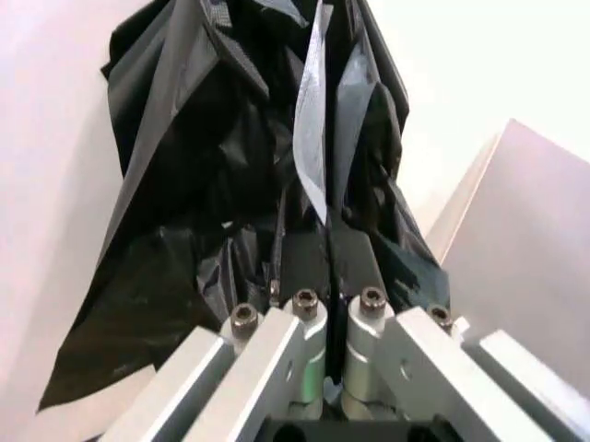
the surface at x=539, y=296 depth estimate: 0.54 m.
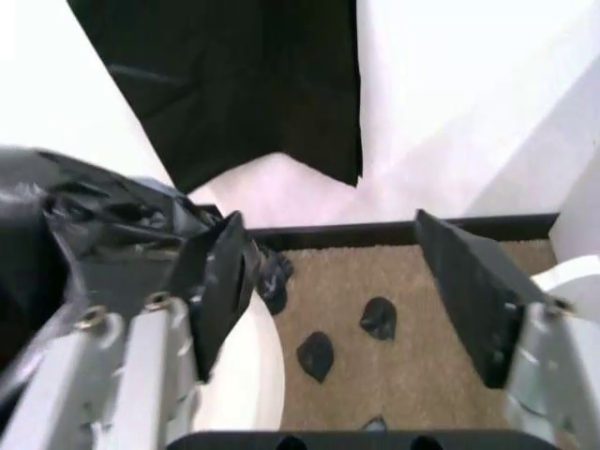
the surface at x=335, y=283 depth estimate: 0.61 m.
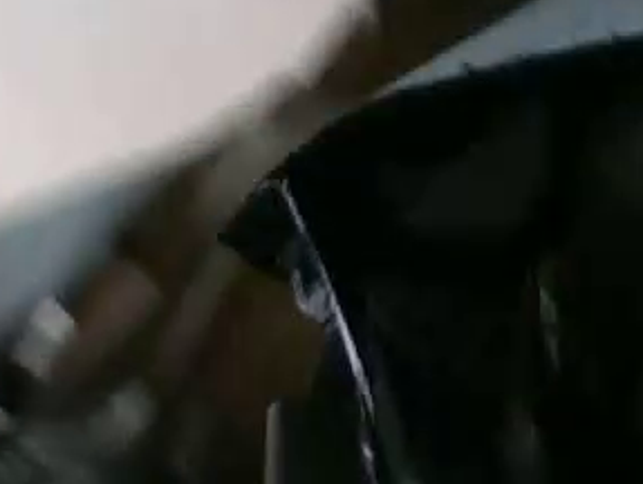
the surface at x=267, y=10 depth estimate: 0.53 m.
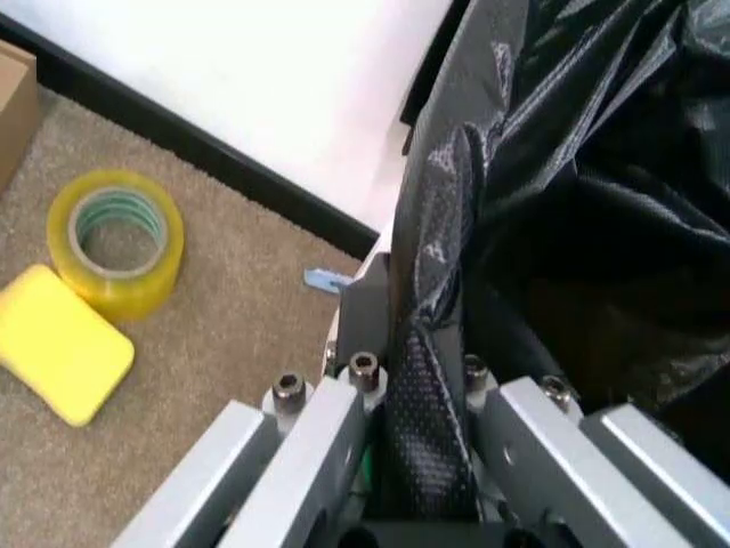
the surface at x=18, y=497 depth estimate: 0.31 m.
